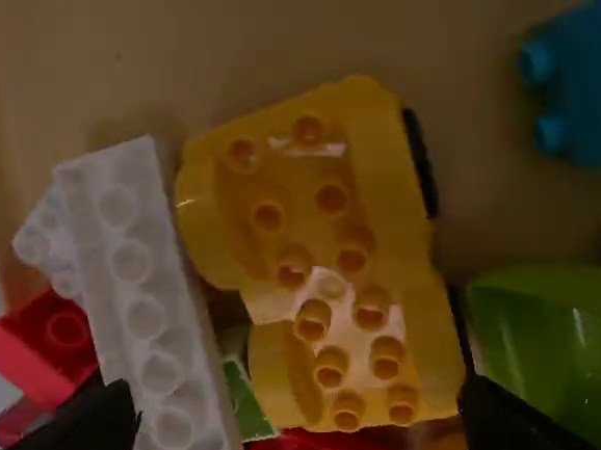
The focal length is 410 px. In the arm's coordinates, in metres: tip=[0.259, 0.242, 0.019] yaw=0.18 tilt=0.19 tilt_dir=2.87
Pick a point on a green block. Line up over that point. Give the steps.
Green block: at (244, 399)
Spot straight below the gripper: (310, 356)
Error right in the picture ~ -0.019 m
Error up in the picture ~ -0.016 m
Picture right, in the arm's axes = (cos(yaw), sin(yaw)) = (cos(0.18), sin(0.18)) = (0.984, 0.179)
Picture up, in the arm's axes = (-sin(yaw), cos(yaw)) = (-0.179, 0.984)
Move = error right * picture right + error up * picture up = -0.019 * (0.984, 0.179) + (-0.016) * (-0.179, 0.984) = (-0.016, -0.019) m
New position = tip + move = (0.259, 0.242) + (-0.016, -0.019) = (0.243, 0.223) m
Distance to move = sqrt((-0.016)**2 + (-0.019)**2) = 0.025 m
Already lined up (within 0.02 m)? 0.025 >= 0.02, so no
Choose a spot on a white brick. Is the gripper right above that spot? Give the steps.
White brick: at (146, 317)
Spot straight below the gripper: (310, 356)
Error right in the picture ~ -0.049 m
Error up in the picture ~ 0.007 m
Picture right, in the arm's axes = (cos(yaw), sin(yaw)) = (cos(0.18), sin(0.18)) = (0.984, 0.179)
Picture up, in the arm's axes = (-sin(yaw), cos(yaw)) = (-0.179, 0.984)
Move = error right * picture right + error up * picture up = -0.049 * (0.984, 0.179) + 0.007 * (-0.179, 0.984) = (-0.049, -0.002) m
New position = tip + move = (0.259, 0.242) + (-0.049, -0.002) = (0.210, 0.240) m
Distance to move = sqrt((-0.049)**2 + (-0.002)**2) = 0.049 m
Lined up (within 0.02 m)? 0.049 >= 0.02, so no
